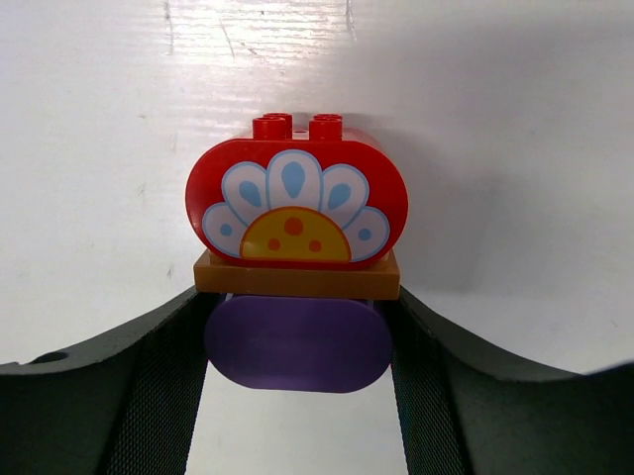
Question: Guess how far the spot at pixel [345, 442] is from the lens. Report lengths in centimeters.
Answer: approximately 21.5 centimeters

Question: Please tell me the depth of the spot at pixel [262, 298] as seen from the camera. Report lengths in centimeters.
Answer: approximately 11.5 centimeters

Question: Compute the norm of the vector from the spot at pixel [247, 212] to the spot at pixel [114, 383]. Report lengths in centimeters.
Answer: approximately 5.2 centimeters

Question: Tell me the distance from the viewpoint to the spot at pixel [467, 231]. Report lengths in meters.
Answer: approximately 0.157 meters

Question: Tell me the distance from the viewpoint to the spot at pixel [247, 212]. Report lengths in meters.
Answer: approximately 0.106 meters

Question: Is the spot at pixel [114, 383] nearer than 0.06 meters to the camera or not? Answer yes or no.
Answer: no

